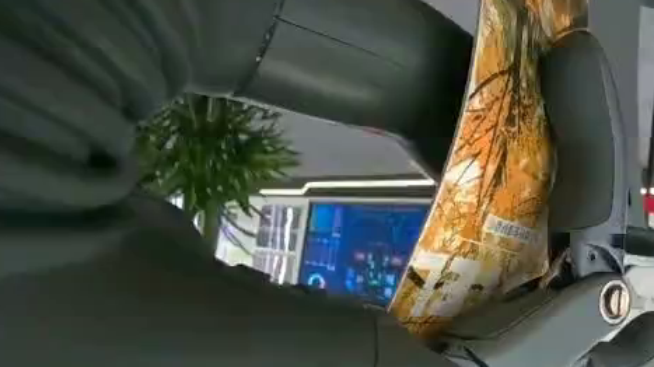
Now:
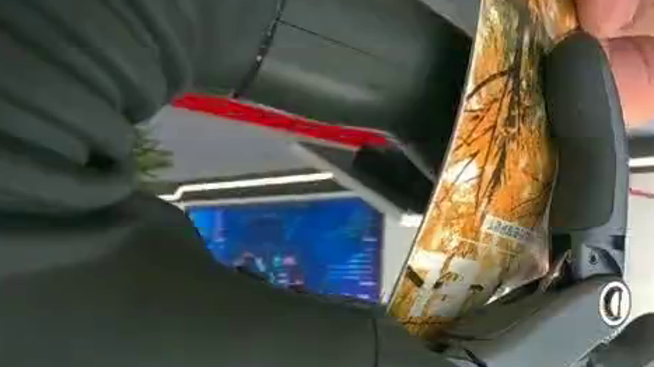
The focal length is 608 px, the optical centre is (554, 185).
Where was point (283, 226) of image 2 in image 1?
[393, 226]
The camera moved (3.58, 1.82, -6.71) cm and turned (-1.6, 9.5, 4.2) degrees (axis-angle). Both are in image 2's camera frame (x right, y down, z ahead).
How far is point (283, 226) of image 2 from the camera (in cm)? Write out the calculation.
In image 1: (393, 226)
Lens distortion: small
With the camera's turn undone = (393, 226) rotated by (1.6, -9.5, -4.2) degrees = (283, 227)
Parallax in y = 227 - 226 = 1 px, too small to triangulate
Depth by eye ~ 798.7 cm
